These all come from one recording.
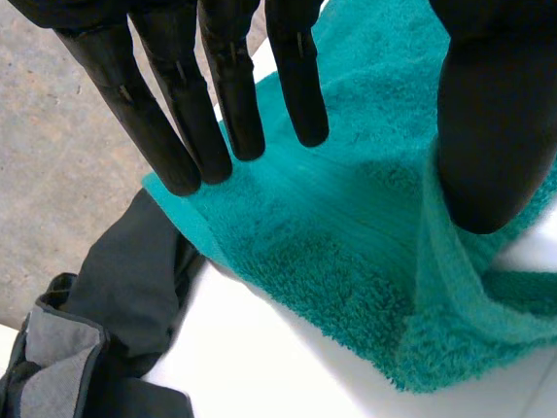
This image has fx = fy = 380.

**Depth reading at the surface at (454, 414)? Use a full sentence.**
The distance between the camera and the surface at (454, 414) comes out to 5.1 inches.

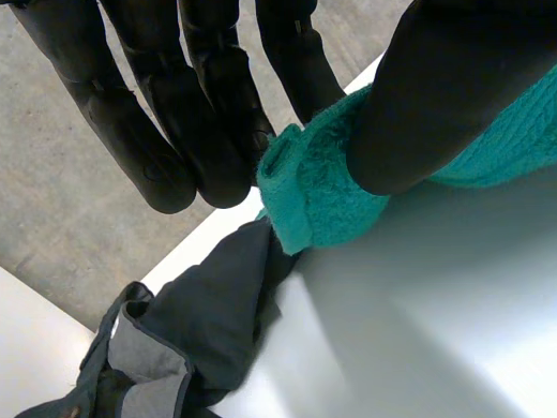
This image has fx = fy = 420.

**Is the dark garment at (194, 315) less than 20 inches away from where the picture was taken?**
Yes.

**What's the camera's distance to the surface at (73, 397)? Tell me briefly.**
The surface at (73, 397) is at a depth of 12.5 inches.

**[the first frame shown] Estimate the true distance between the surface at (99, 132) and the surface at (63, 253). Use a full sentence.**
Going straight from the surface at (99, 132) to the surface at (63, 253) covers 7.1 inches.

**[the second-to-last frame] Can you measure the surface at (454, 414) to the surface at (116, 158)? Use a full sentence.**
The real-world distance between the surface at (454, 414) and the surface at (116, 158) is approximately 20.9 inches.

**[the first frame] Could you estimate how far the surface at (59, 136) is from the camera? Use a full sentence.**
The range from the camera to the surface at (59, 136) is 20.1 inches.

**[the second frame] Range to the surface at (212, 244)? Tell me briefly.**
The surface at (212, 244) is at a depth of 21.6 inches.

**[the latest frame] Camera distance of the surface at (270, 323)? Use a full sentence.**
From the lens, the surface at (270, 323) is about 13.2 inches away.

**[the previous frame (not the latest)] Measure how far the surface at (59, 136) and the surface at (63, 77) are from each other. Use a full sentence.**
The actual distance between the surface at (59, 136) and the surface at (63, 77) is close to 3.0 inches.

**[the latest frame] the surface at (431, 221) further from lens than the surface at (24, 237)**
No.

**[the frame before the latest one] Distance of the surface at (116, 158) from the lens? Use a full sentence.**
Seen from the camera, the surface at (116, 158) lies at a depth of 21.6 inches.

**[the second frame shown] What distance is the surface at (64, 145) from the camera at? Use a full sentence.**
The surface at (64, 145) lies at roughly 21.5 inches from the camera.

